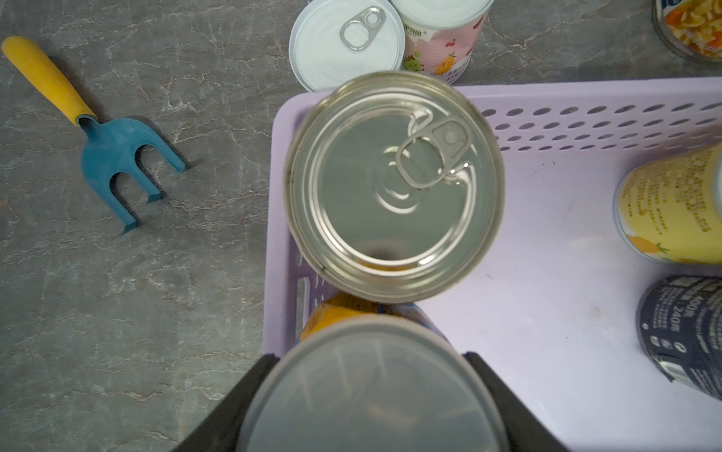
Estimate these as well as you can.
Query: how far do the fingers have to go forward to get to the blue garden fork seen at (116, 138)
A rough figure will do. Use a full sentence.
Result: The forward offset of the blue garden fork seen at (116, 138) from the gripper's fingertips along the gripper's axis is 169 mm.
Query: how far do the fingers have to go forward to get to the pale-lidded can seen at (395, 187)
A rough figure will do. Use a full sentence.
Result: The forward offset of the pale-lidded can seen at (395, 187) from the gripper's fingertips along the gripper's axis is 29 mm.
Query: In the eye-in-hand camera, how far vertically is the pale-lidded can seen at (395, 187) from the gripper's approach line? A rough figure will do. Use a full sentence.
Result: In the gripper frame, the vertical correction needed to align with the pale-lidded can seen at (395, 187) is 56 mm up.
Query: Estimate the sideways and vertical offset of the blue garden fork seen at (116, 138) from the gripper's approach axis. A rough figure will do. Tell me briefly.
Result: Shift 219 mm left and 49 mm up.
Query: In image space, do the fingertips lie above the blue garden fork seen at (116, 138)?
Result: No.
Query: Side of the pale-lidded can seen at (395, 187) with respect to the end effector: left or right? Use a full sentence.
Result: For alignment with the pale-lidded can seen at (395, 187), the direction of travel is right.
